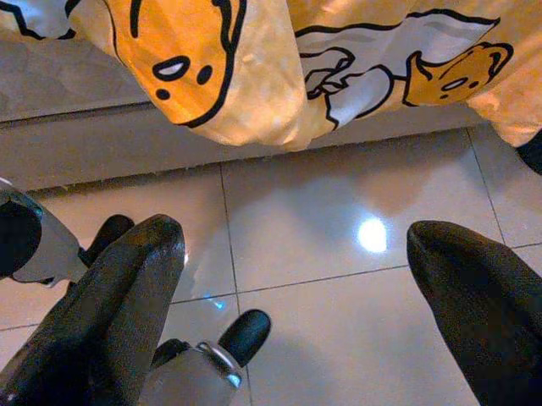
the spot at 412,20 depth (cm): 32.3
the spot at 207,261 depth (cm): 66.9
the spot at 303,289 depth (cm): 66.2
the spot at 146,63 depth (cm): 20.7
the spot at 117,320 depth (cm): 6.3
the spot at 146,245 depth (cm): 7.9
